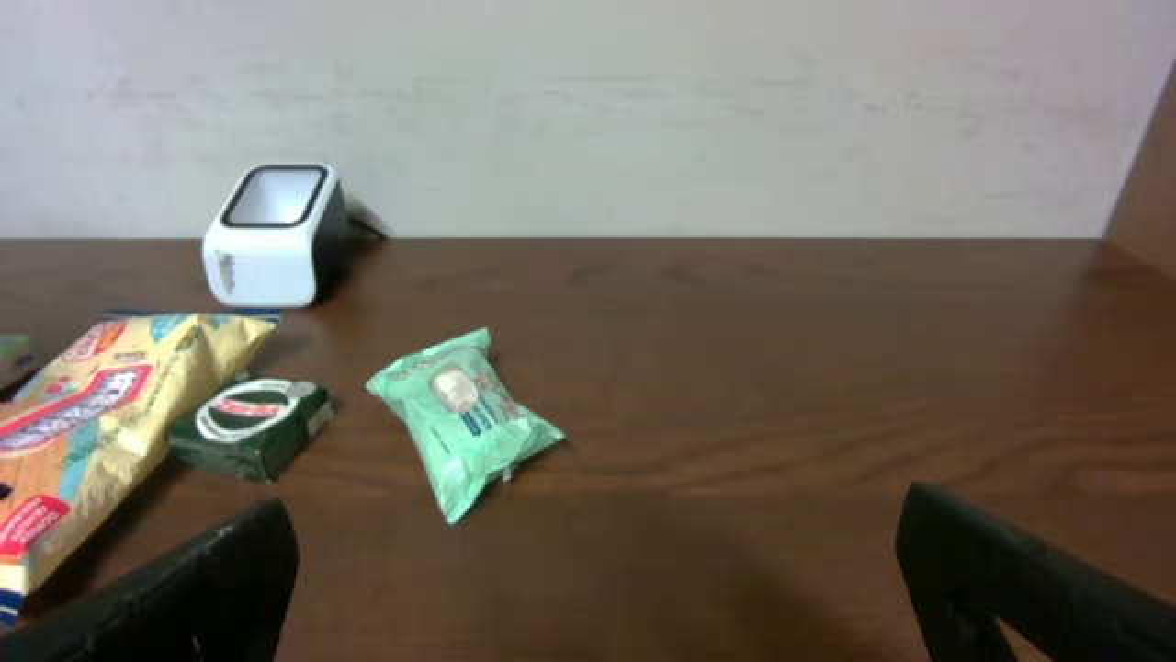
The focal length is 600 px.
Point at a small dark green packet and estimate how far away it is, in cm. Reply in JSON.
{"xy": [243, 434], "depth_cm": 32.5}
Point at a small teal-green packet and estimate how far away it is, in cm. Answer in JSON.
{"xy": [474, 431], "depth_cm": 31.8}
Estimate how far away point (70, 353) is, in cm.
38.0
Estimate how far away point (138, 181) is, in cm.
58.5
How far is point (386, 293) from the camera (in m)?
0.517
